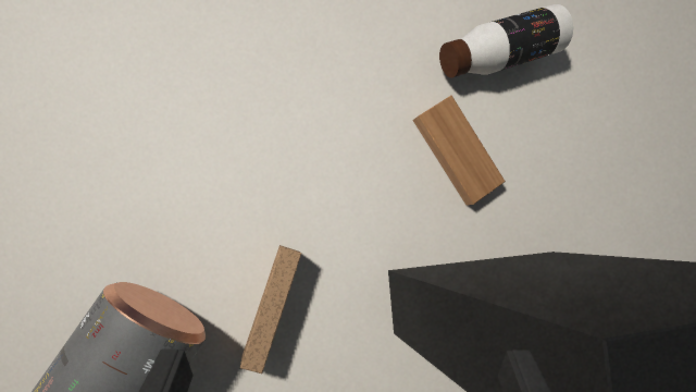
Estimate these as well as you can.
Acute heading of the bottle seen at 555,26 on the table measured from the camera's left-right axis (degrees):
20
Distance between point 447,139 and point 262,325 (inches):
8.4
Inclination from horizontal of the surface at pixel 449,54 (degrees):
90
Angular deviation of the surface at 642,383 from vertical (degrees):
90
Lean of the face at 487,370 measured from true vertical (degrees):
0
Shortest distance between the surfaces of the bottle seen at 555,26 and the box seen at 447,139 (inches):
0.6
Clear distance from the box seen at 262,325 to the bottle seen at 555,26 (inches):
7.9
